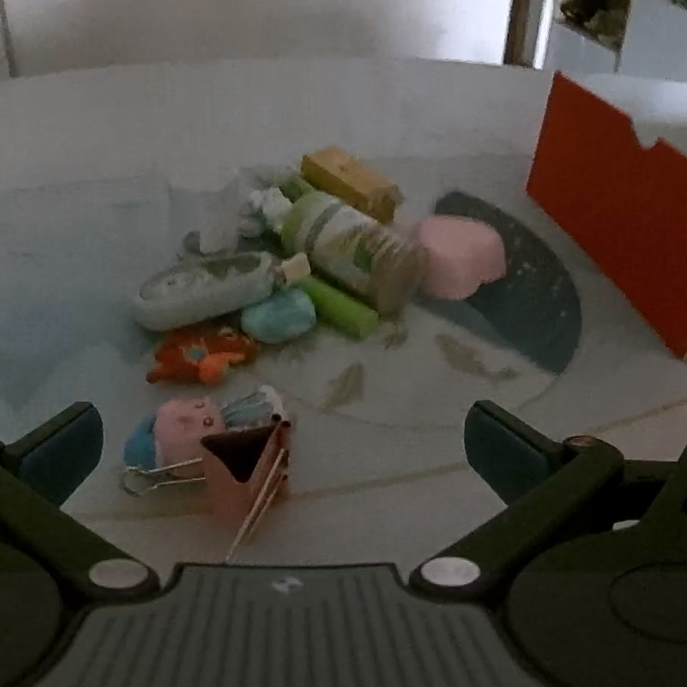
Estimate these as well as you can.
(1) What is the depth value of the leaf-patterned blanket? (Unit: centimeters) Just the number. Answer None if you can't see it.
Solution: None
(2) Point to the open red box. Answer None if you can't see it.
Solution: (x=631, y=203)
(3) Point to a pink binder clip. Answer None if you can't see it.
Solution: (x=246, y=474)
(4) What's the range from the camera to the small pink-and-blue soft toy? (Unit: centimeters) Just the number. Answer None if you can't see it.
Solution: 20.7
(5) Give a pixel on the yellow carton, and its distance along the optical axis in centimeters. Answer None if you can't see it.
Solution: (x=351, y=179), 36.8 cm
